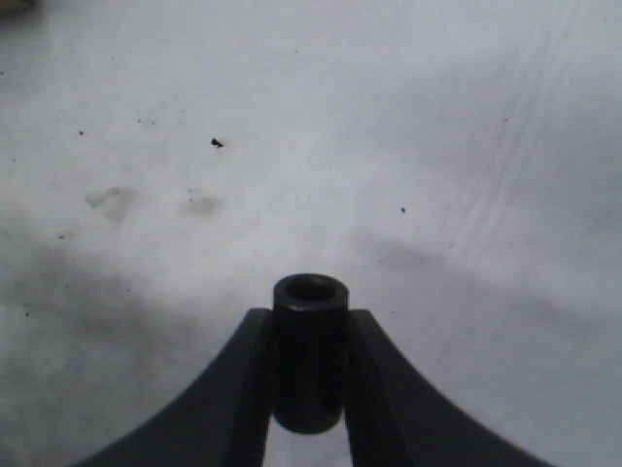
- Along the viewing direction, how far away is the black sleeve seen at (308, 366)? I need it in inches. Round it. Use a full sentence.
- Seen from the camera, the black sleeve seen at (308, 366) lies at a depth of 4 in.
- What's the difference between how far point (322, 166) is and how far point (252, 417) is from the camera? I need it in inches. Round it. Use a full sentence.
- Subtracting the depth of point (252, 417) from that of point (322, 166) gives 3 in.
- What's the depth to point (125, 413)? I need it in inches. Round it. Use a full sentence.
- Point (125, 413) lies at roughly 7 in from the camera.
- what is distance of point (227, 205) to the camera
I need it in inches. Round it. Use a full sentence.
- From the lens, point (227, 205) is about 7 in away.
